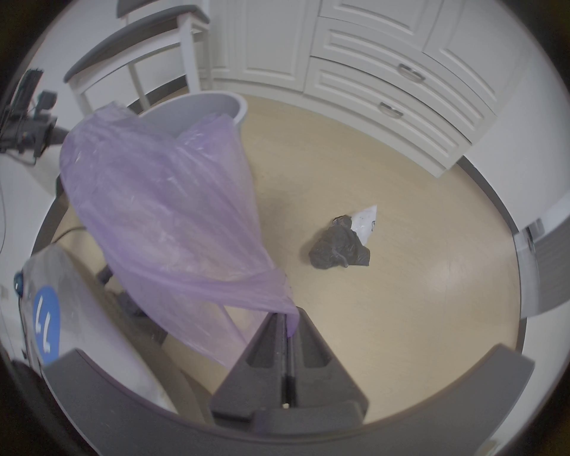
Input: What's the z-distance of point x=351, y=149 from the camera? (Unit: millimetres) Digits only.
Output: 544
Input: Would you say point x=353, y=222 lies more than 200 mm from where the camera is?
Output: Yes
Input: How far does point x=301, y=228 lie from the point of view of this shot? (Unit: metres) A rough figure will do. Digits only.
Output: 0.38
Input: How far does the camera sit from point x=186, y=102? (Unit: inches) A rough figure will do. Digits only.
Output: 8
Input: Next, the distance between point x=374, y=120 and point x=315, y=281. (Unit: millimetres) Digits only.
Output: 722
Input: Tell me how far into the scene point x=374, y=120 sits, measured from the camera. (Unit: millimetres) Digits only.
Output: 541
